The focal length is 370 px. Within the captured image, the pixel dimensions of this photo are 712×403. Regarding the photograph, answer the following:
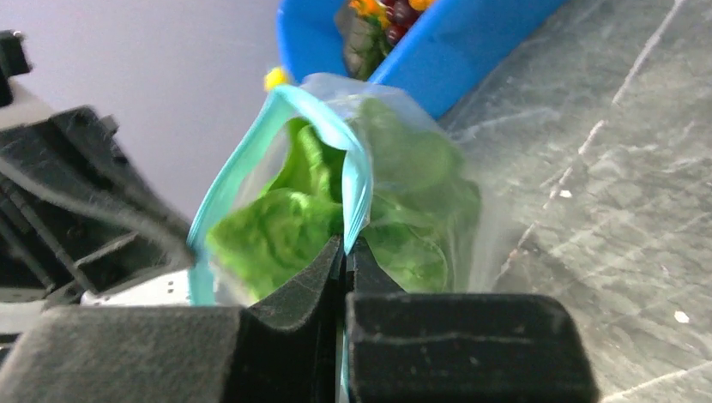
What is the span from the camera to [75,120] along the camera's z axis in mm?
209

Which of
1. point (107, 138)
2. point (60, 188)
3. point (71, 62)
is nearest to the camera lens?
point (60, 188)

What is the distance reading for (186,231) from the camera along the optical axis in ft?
0.606

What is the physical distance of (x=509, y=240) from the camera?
13.26 inches

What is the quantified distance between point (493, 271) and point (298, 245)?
0.251 meters

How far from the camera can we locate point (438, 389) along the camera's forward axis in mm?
29

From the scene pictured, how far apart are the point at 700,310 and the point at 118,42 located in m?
0.727

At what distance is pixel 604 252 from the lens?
274 millimetres

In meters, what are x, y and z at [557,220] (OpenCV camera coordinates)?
(0.167, 0.016, 0.305)

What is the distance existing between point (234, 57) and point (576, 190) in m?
0.567

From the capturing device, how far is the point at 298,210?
5.77 inches

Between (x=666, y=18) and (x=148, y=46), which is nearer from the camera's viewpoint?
(x=666, y=18)

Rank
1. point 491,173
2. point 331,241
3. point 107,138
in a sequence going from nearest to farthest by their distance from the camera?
point 331,241 < point 107,138 < point 491,173

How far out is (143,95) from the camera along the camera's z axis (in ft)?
1.985

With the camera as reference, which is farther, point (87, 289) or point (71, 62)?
point (71, 62)

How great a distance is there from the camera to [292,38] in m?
0.525

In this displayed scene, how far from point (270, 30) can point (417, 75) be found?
1.343ft

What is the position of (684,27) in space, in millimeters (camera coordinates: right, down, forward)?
(231, -122, 252)

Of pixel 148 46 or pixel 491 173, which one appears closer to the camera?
pixel 491 173

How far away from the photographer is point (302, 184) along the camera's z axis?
0.154 metres

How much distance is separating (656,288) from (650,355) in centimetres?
4.5

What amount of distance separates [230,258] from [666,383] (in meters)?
0.280

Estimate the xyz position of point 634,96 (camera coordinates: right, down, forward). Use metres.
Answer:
(0.209, -0.079, 0.271)
